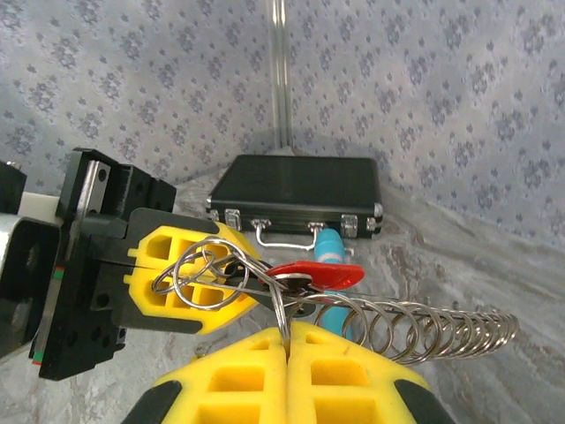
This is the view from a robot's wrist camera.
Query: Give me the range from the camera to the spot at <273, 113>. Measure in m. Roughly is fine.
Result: 0.94
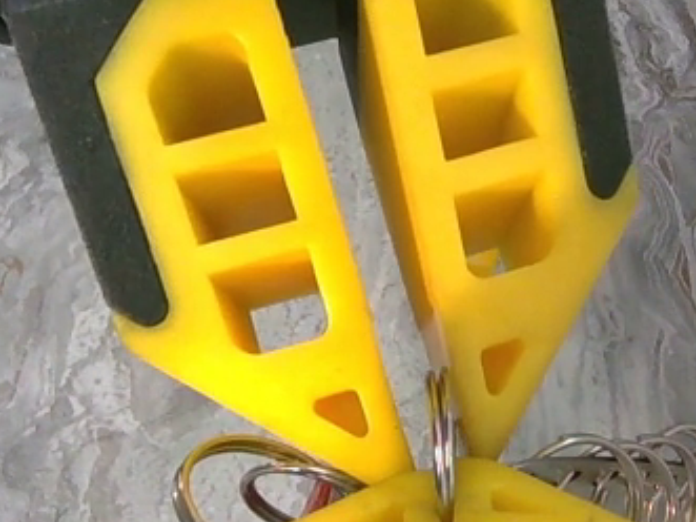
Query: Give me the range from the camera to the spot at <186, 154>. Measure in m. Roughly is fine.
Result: 0.09
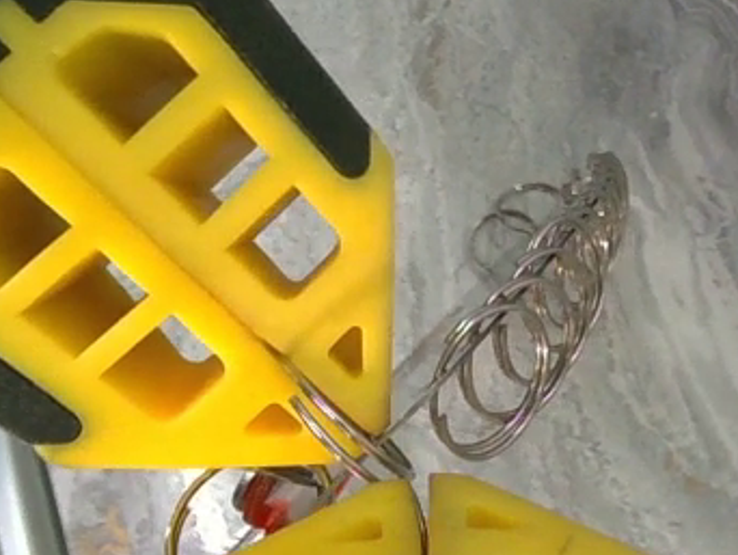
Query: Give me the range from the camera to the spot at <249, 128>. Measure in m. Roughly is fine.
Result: 0.09
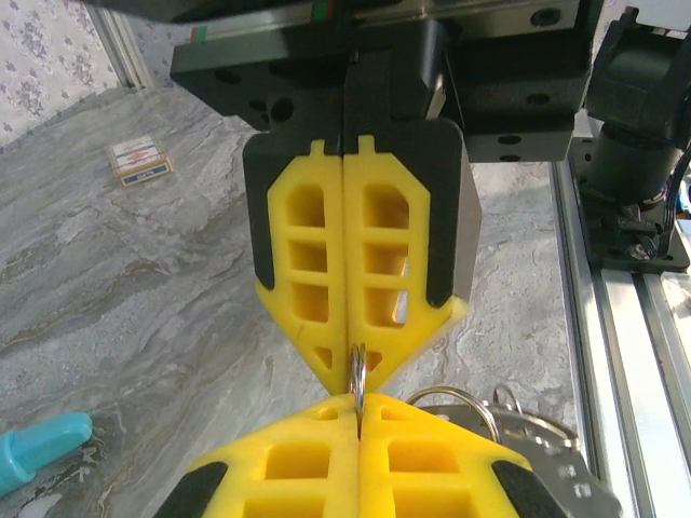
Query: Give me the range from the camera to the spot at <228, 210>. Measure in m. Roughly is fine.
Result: 0.43
